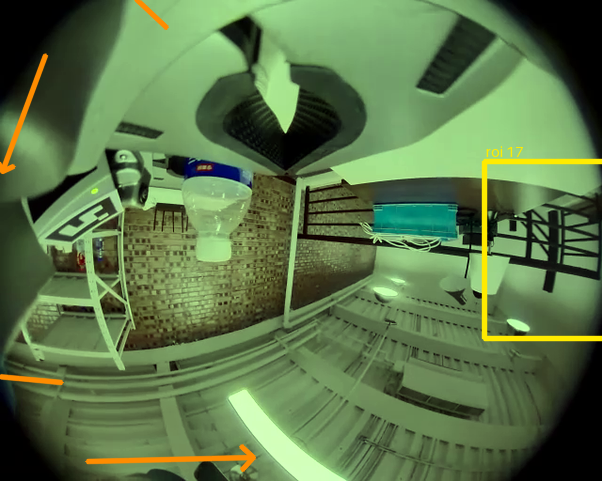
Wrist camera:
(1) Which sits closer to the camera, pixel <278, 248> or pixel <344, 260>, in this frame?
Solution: pixel <278, 248>
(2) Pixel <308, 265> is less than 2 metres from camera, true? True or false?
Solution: False
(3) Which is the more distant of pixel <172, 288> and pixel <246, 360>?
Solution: pixel <246, 360>
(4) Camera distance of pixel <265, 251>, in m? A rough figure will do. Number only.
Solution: 1.9
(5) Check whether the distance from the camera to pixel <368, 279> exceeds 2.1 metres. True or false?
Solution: True
